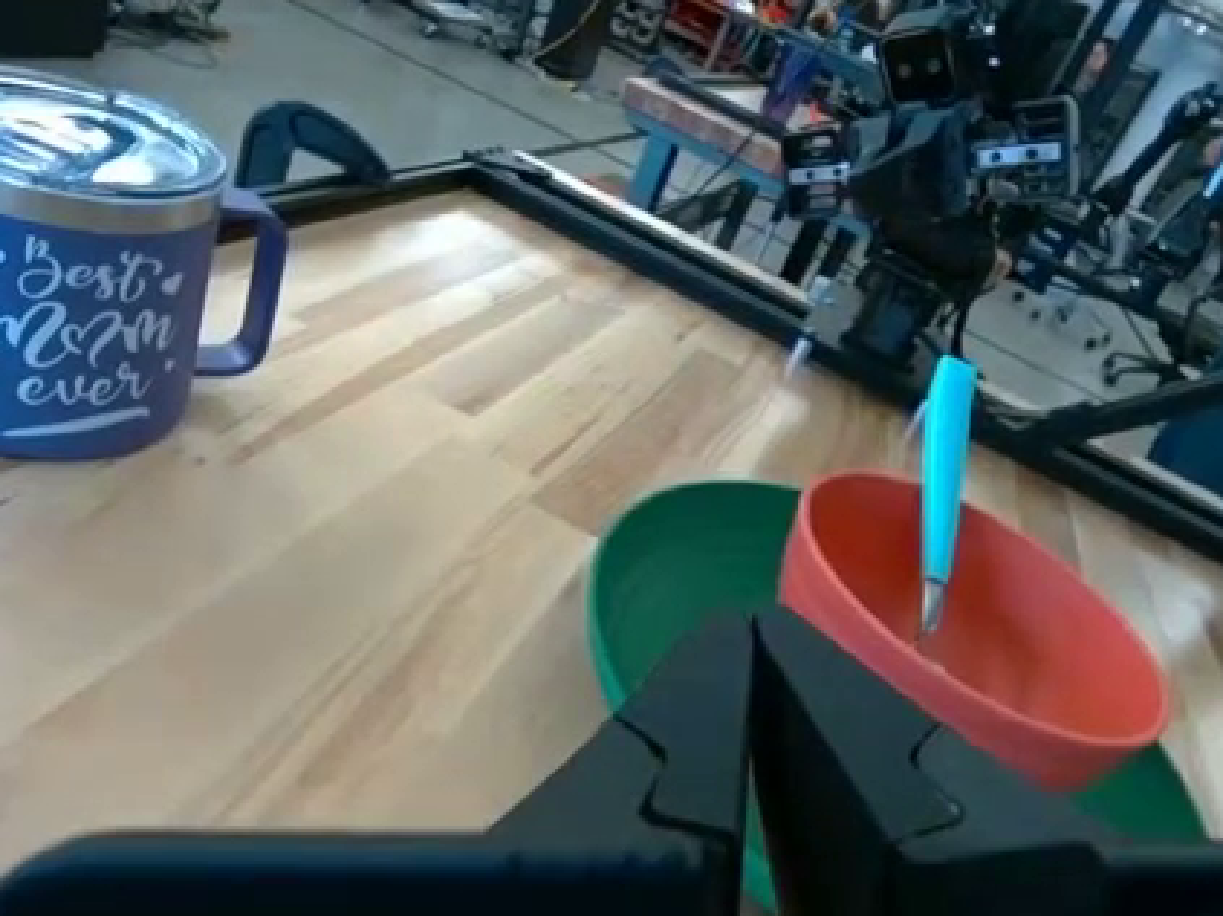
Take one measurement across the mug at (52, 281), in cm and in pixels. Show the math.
Actual size ≈ 13.6 cm
Edge pixels: (52, 79), (52, 458)
Size in pixels = 458 − 79 = 379 px
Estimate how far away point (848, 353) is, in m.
0.737
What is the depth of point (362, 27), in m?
4.013
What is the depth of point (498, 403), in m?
0.493
